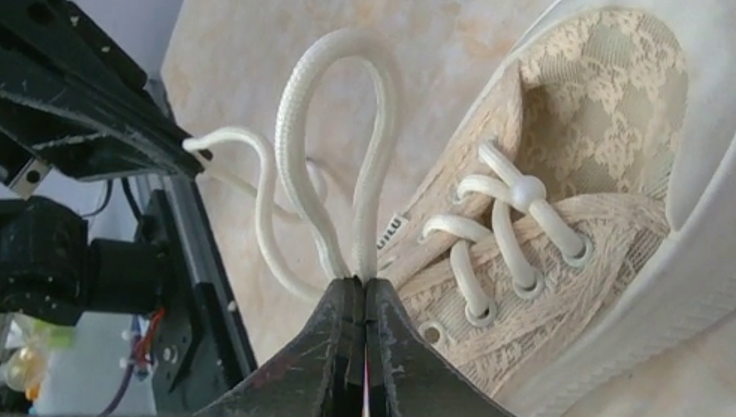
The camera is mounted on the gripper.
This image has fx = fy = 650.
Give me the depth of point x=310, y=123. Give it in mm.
406 millimeters
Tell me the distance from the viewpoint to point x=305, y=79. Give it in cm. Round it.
14 centimeters
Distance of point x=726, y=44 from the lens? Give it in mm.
139 millimeters
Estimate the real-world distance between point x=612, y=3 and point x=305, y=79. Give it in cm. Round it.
9 centimeters
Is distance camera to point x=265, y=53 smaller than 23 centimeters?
No
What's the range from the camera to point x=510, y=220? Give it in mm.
182 millimeters
